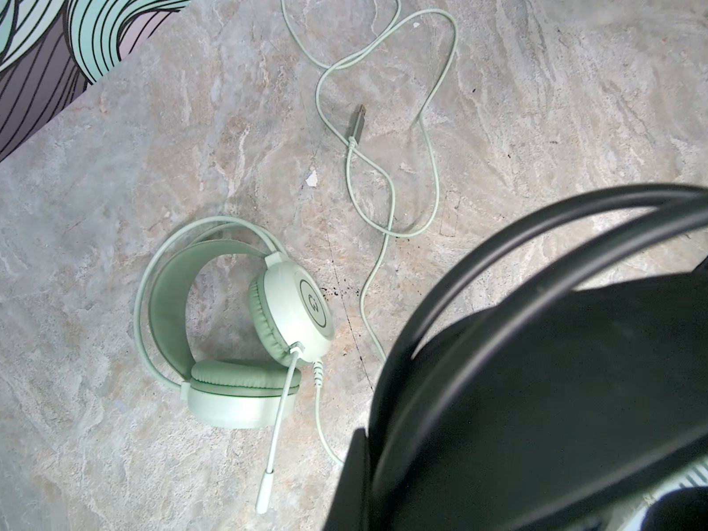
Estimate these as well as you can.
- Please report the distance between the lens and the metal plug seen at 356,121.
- 38.3 centimetres
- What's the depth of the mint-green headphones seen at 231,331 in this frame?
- 37.2 centimetres
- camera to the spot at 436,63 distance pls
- 39.9 centimetres
